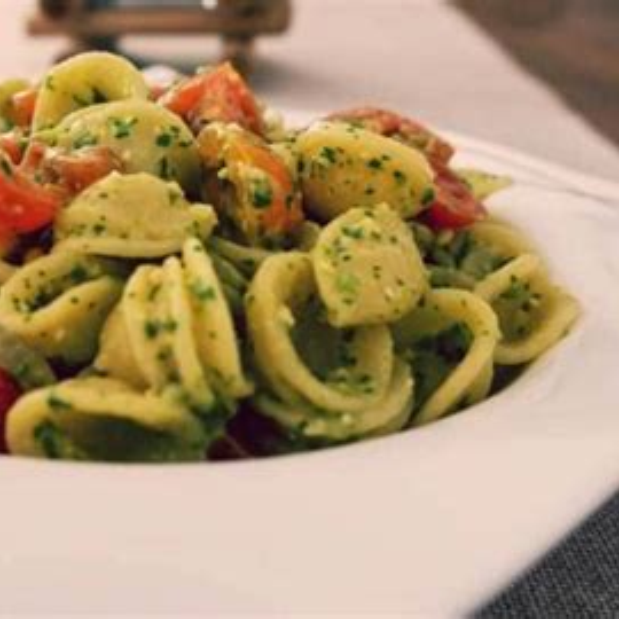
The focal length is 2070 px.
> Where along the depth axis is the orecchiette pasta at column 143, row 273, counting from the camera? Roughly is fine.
36 cm
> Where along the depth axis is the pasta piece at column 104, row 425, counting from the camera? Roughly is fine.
35 cm
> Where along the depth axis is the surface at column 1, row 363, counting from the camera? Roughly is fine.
37 cm
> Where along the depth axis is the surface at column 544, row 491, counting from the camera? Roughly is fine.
33 cm
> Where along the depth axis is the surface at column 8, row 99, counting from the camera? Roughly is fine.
45 cm
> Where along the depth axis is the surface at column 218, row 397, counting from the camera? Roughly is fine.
35 cm
